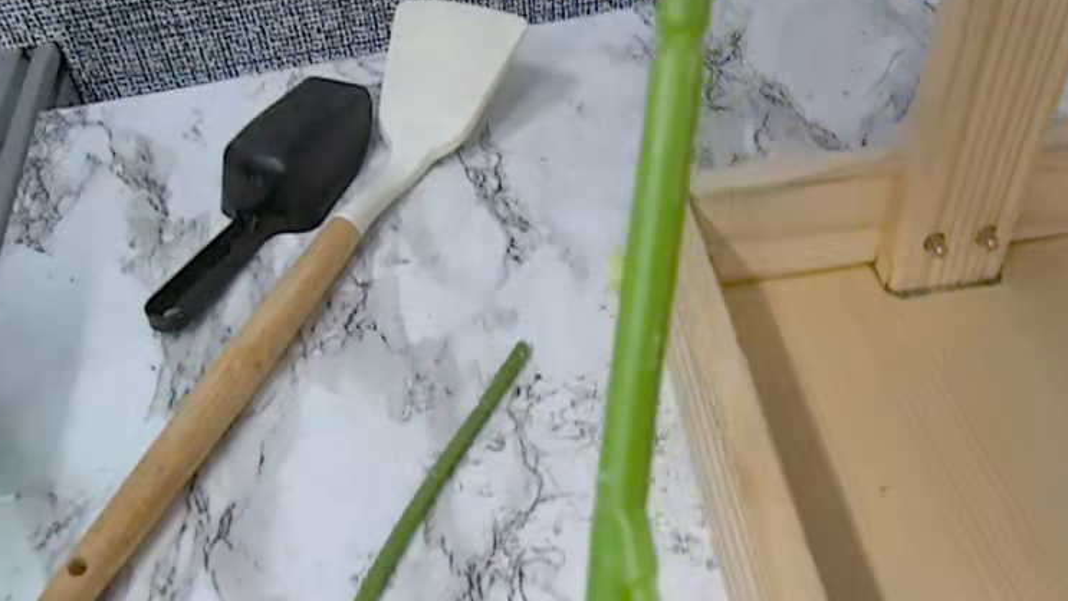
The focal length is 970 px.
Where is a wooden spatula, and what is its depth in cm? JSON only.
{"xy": [453, 40], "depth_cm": 49.0}
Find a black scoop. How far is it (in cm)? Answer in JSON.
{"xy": [291, 166], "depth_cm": 43.9}
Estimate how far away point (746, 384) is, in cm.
30.6
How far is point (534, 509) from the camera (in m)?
0.34
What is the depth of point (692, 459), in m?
0.35
